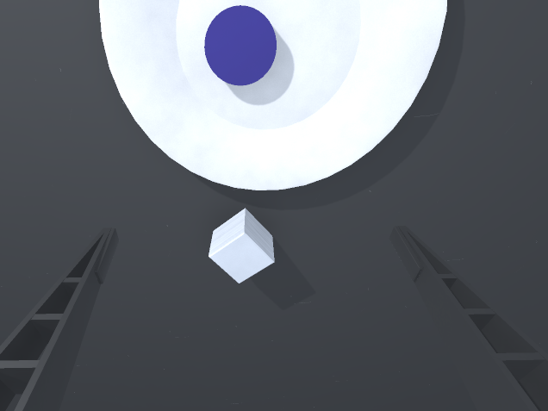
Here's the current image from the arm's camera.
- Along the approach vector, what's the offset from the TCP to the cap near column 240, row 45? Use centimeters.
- 19.6 centimeters from the fingertips.
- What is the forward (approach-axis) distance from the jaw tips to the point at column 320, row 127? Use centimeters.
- Close to 19.1 centimeters.
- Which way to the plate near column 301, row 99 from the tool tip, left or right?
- Going by the photo, right.
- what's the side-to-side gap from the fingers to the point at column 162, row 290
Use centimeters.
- For the point at column 162, row 290: 10.2 centimeters to the left.
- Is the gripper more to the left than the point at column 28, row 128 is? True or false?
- False
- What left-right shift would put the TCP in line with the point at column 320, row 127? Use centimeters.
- 7.7 centimeters to the right, more or less.
